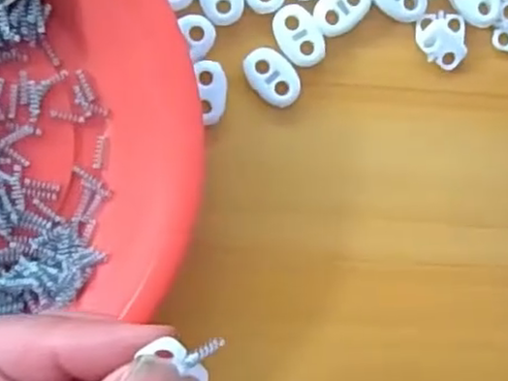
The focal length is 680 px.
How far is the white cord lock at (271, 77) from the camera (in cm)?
23.8
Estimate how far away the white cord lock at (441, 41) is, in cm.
24.7
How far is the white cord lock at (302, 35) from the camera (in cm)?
23.9
